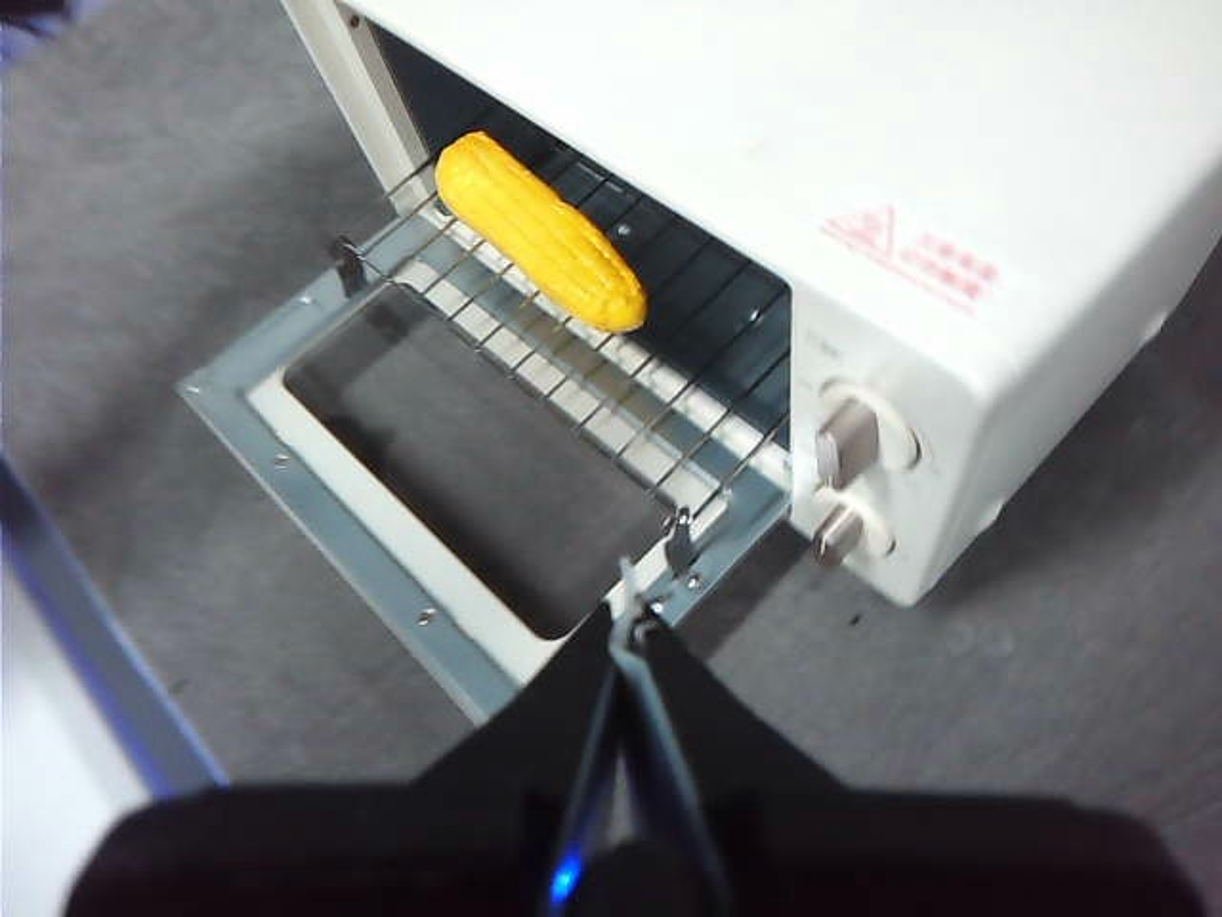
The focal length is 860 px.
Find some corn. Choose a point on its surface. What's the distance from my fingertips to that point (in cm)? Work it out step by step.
Where the fingertips would meet: at (625, 621), depth ~ 13.4 cm
Corn: at (541, 232), depth ~ 36.9 cm
Ahead = object depth - fingertip depth = 36.9 - 13.4 = 23.5 cm
Right of the fingertips ~ -3.6 cm
Down from the fingertips ~ -12.2 cm
Total distance = sqrt(ahead**2 + right**2 + down**2) = sqrt(23.5**2 + (-3.6)**2 + (-12.2)**2) = 26.7 cm
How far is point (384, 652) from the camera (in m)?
0.426
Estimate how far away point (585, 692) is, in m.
0.098
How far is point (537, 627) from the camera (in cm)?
41.8
